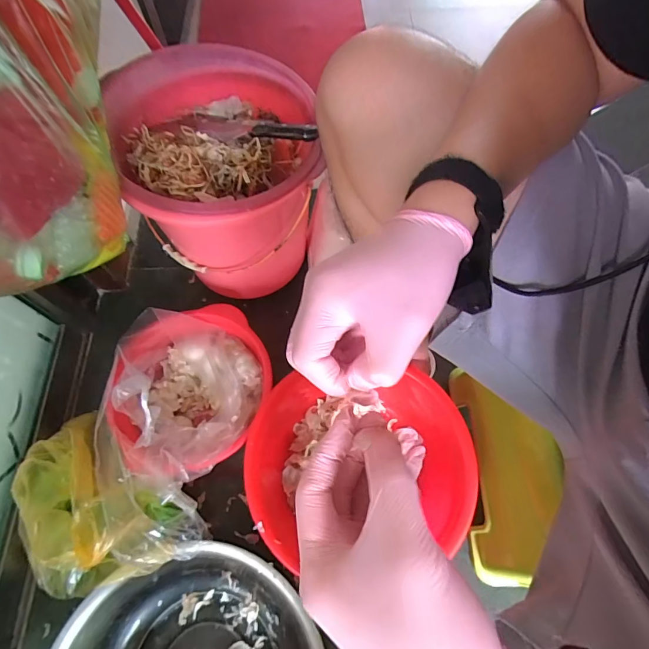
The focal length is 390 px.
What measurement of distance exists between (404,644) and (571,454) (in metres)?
0.32

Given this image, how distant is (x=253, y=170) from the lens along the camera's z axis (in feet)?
1.90

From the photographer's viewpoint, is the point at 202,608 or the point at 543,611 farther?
the point at 202,608

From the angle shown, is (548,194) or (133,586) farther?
(133,586)

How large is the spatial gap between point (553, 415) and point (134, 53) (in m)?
0.92

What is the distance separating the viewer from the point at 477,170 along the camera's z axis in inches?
9.61

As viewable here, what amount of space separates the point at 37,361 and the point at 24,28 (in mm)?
549

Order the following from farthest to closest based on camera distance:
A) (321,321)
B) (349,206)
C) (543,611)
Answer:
1. (349,206)
2. (543,611)
3. (321,321)

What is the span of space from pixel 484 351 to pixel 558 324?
80mm

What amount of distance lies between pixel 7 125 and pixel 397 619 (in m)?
0.41

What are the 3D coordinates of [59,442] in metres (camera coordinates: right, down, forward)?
(-0.419, 0.187, 0.614)

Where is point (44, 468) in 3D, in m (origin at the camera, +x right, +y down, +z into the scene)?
(-0.423, 0.218, 0.586)

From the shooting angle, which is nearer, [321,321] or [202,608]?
[321,321]

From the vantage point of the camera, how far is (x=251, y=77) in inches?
26.44

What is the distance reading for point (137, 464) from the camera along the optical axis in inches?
21.60

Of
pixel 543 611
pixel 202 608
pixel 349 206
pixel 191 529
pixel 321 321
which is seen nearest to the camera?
pixel 321 321

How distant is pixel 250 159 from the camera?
1.868 ft

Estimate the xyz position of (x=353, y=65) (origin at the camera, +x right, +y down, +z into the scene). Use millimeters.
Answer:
(27, -241, 361)

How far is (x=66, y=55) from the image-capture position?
0.35 meters

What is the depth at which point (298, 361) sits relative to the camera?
0.23 meters

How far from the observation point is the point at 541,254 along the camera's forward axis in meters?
0.36

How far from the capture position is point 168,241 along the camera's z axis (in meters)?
0.71

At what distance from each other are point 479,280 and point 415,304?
3.58 inches
